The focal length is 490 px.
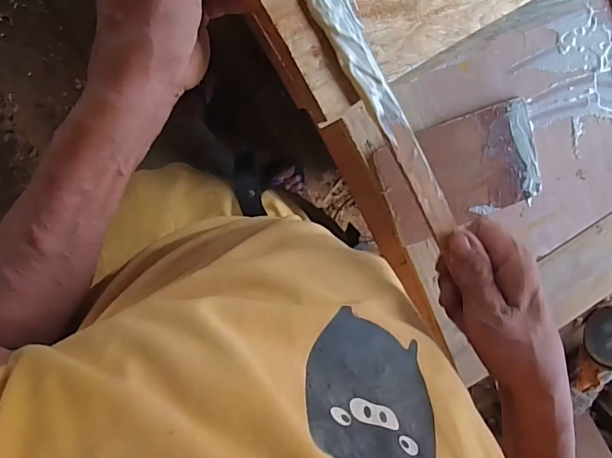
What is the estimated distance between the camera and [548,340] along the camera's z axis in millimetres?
290

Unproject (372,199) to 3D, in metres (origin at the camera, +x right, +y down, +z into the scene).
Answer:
(0.069, -0.032, 0.509)

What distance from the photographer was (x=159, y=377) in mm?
191

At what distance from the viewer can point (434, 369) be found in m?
0.27

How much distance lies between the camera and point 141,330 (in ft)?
0.72

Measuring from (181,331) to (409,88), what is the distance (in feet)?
1.12

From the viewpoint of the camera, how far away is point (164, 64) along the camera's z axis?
9.32 inches

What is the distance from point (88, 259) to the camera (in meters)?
0.31

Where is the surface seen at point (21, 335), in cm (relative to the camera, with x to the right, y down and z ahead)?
(-18.6, 6.5, 27.4)

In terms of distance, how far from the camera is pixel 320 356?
0.820ft

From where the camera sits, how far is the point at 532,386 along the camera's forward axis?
288 mm

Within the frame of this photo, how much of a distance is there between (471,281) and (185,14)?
23.3cm

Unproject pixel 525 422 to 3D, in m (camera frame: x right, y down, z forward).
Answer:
(0.157, 0.132, 0.300)

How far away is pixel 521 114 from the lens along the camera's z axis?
0.48 m
